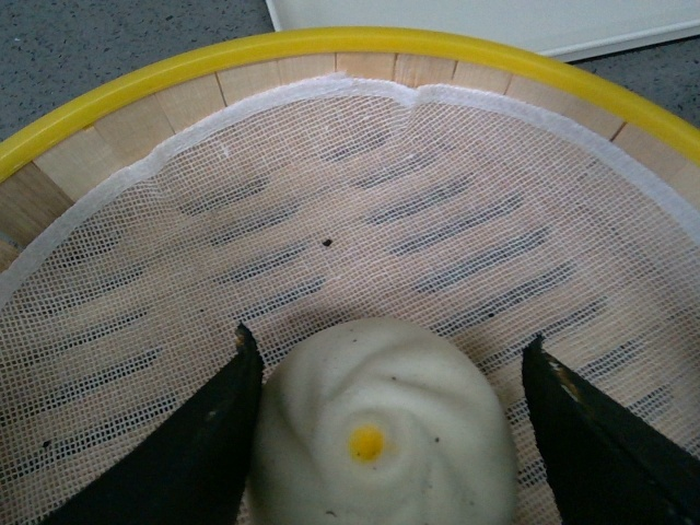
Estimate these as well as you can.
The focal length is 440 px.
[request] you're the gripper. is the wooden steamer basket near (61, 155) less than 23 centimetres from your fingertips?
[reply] yes
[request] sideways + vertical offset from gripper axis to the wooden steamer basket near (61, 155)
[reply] 8.2 centimetres left and 3.9 centimetres up
